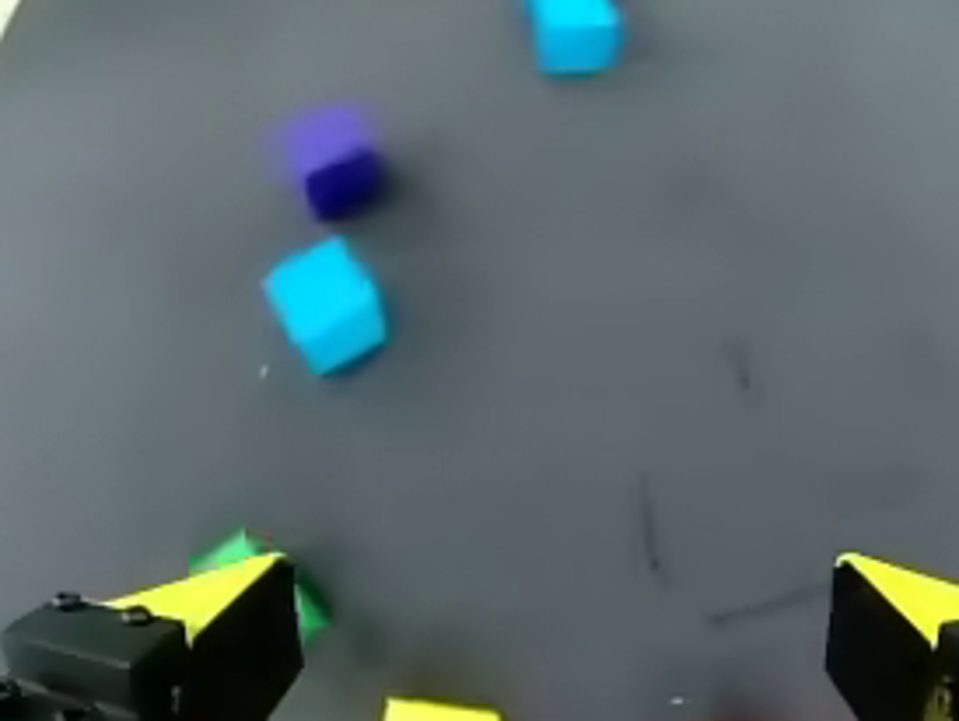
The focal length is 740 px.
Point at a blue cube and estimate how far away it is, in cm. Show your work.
Position in the image: (323, 295)
Endpoints: (299, 252), (359, 359)
Span in the image = sqrt((359 - 299)^2 + (359 - 252)^2) = 123 px
Physical span: about 4.2 cm
Distance = focal length * physical span / span in the image = 740 * 4.2 / 123 = 25.3 cm
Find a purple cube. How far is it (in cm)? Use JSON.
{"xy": [330, 148], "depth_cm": 26.4}
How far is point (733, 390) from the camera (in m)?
0.266
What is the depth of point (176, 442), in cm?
23.2
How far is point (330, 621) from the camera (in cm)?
21.1
